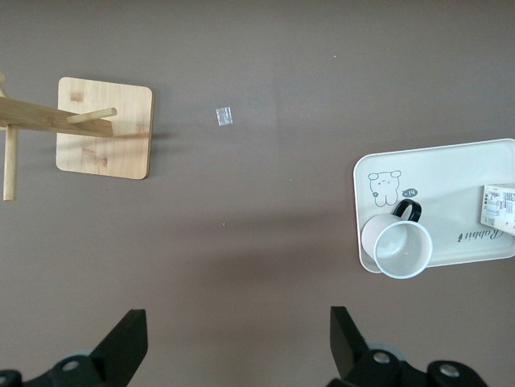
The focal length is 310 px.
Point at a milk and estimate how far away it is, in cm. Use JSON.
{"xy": [500, 208], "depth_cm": 54.3}
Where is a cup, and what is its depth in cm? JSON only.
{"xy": [399, 248], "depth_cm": 58.0}
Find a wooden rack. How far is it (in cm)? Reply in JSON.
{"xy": [105, 130], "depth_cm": 51.9}
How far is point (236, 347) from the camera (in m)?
0.602
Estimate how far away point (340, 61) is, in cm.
53.5
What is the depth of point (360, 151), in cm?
55.5
